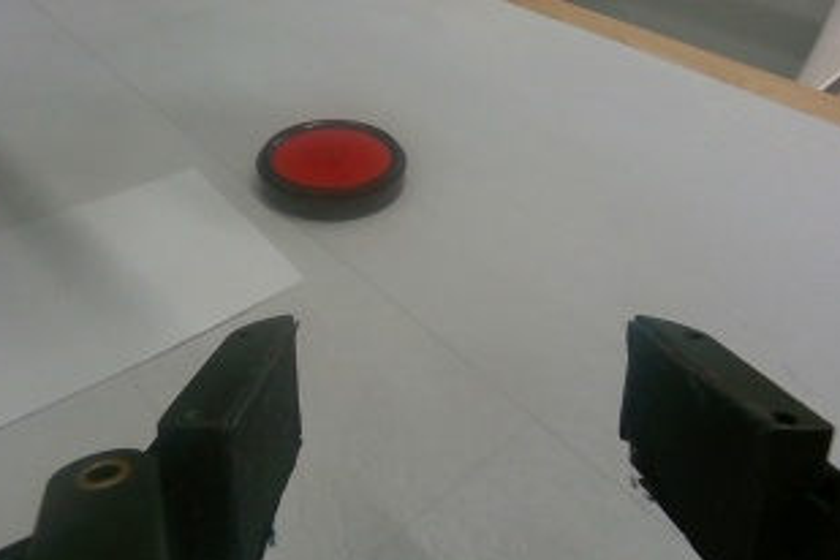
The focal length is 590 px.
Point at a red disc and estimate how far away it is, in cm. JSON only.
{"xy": [333, 156], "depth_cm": 27.5}
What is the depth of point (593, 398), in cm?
19.7
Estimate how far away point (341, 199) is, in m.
0.252
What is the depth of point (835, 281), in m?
0.243
